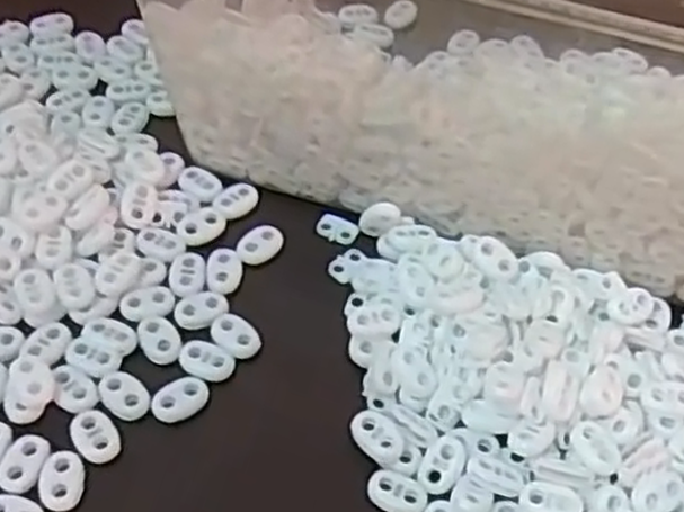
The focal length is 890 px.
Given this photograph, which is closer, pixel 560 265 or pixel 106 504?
pixel 106 504

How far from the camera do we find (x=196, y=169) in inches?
16.76

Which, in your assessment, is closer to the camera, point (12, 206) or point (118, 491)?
point (118, 491)

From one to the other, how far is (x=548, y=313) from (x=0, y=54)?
1.014 ft

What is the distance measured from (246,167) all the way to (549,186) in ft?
0.466

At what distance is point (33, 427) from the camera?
0.334 meters

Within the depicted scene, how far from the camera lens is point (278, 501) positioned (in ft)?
1.059

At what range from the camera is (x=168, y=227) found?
15.64 inches

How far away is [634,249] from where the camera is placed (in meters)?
0.373

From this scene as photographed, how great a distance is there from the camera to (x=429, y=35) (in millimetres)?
515

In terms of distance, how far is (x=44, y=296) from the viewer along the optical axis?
364mm

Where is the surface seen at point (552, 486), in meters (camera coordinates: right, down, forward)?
(0.078, 0.085, 0.321)

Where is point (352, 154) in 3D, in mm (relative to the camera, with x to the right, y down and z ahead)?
(4, -44, 389)

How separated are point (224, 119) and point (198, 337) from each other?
99 mm

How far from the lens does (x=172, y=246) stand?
0.393m

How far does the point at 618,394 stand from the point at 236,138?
0.199m

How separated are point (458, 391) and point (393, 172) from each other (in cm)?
9.9

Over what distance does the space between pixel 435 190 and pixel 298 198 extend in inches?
2.70

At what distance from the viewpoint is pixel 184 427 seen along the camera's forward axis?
341 millimetres

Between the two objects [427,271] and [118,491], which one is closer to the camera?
[118,491]

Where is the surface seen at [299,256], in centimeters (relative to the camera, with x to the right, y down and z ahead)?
(-1.9, 0.0, 39.6)
